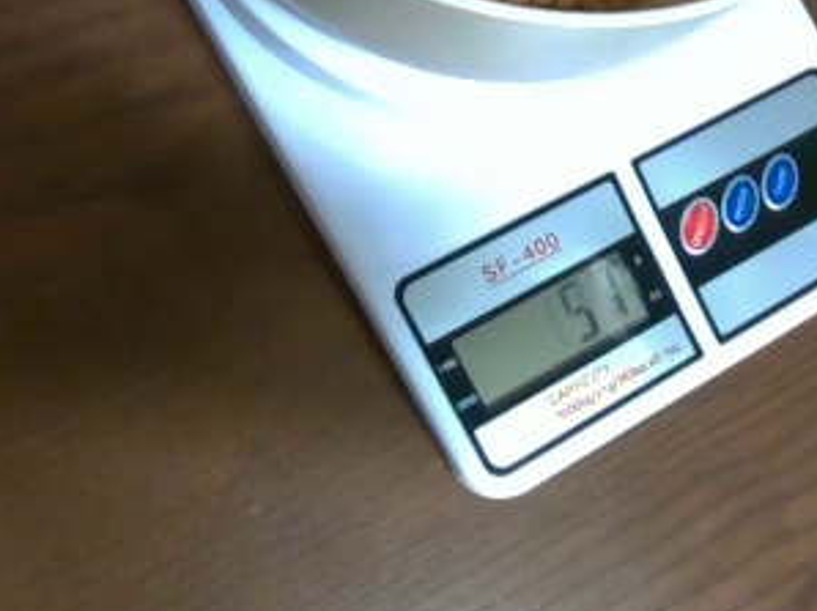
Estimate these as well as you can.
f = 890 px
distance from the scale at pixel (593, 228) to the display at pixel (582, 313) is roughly 0.02 m
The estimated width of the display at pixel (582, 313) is 0.02 m.
